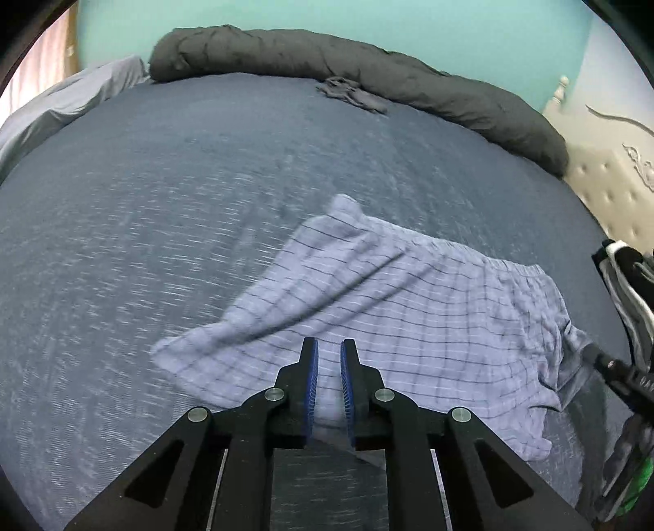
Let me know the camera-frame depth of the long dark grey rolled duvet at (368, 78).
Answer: 0.607 metres
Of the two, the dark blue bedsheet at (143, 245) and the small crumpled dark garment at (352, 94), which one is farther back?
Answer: the small crumpled dark garment
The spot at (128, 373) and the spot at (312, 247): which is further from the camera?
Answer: the spot at (312, 247)
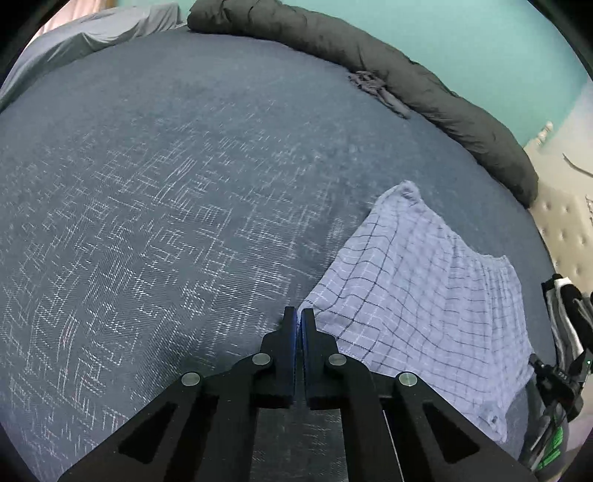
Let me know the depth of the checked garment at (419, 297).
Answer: 0.176 metres
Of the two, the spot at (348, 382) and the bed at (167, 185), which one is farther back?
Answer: the bed at (167, 185)
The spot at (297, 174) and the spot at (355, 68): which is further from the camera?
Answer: the spot at (355, 68)
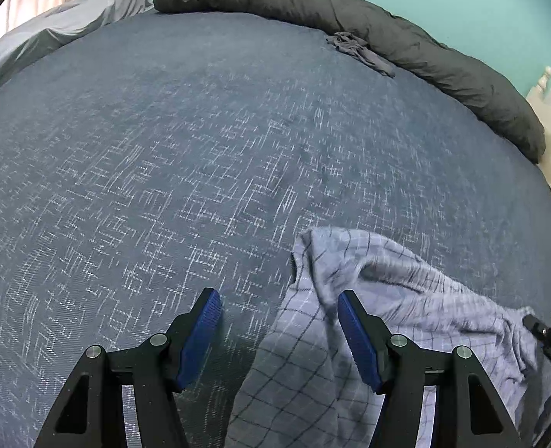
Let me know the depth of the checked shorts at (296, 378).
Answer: 0.107 metres
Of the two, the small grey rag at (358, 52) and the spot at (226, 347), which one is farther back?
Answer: the small grey rag at (358, 52)
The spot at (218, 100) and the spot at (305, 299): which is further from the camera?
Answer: the spot at (218, 100)
